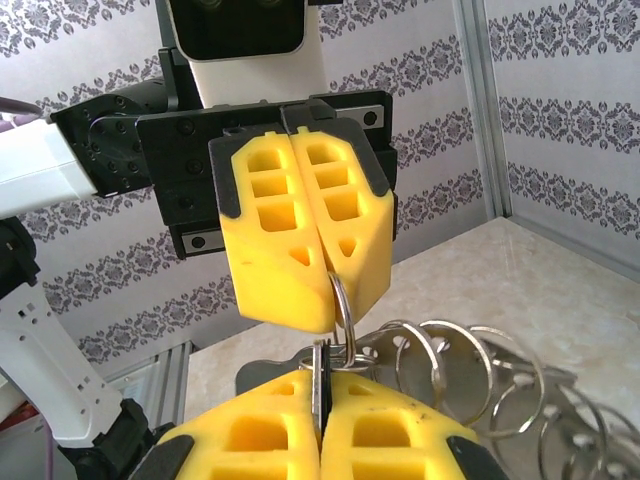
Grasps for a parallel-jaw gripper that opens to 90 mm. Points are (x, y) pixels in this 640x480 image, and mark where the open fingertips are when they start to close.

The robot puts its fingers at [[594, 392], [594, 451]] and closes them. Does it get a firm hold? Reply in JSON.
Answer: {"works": true}

